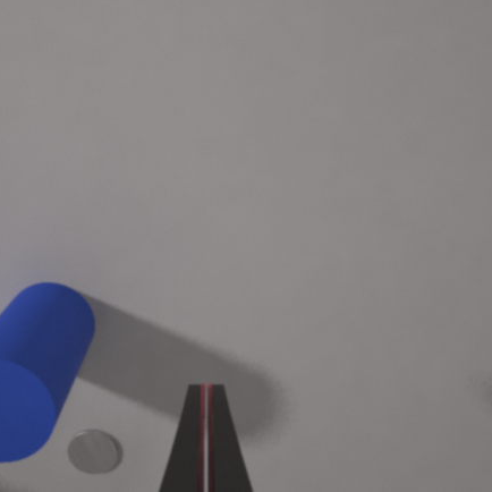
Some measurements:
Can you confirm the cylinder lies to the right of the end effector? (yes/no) No.
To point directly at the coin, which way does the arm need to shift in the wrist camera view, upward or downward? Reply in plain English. It's down.
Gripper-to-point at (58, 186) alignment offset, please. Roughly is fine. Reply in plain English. Adjust 6 centimetres left and 4 centimetres up.
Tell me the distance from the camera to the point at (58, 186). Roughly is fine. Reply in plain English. It's about 22 centimetres away.
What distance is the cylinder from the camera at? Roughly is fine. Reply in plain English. Approximately 17 centimetres.
